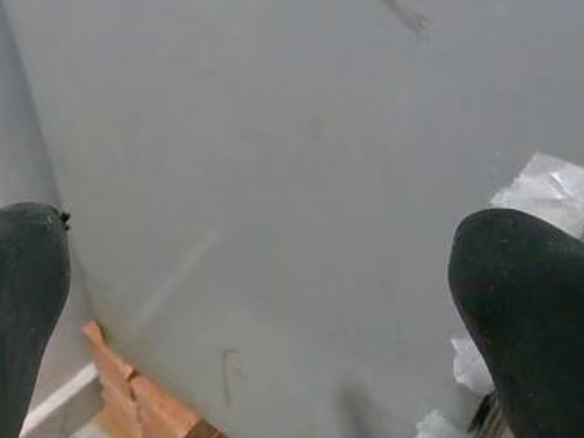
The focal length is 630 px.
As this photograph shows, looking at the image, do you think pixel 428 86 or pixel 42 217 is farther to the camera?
pixel 428 86

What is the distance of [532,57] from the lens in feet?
0.79

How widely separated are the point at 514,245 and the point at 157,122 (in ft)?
1.19

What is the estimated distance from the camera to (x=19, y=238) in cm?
8.0

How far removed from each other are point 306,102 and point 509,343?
25.1 centimetres

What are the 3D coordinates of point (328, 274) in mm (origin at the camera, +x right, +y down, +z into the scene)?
(22, 34, 399)

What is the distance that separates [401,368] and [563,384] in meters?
0.34

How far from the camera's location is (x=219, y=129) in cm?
38.8

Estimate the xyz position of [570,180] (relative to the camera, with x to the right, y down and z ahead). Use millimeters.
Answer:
(109, -15, 259)

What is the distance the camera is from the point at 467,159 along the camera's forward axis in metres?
0.28

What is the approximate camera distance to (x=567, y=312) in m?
0.08

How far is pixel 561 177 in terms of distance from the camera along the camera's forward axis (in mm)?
260

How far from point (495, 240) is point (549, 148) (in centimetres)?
17.6

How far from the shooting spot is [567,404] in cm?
7.7

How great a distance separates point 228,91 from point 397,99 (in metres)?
0.11

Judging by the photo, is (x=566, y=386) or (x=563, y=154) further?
(x=563, y=154)

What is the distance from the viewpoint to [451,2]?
0.25 m

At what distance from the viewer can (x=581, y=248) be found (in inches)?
3.39

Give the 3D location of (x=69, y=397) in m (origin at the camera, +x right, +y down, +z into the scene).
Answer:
(-0.307, 0.247, 0.847)

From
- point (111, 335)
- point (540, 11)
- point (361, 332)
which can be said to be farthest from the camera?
point (111, 335)

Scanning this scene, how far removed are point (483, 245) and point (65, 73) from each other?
430 millimetres

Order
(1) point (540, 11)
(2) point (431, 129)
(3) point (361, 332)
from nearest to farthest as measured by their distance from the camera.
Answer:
(1) point (540, 11)
(2) point (431, 129)
(3) point (361, 332)

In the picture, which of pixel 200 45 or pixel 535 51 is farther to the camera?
pixel 200 45
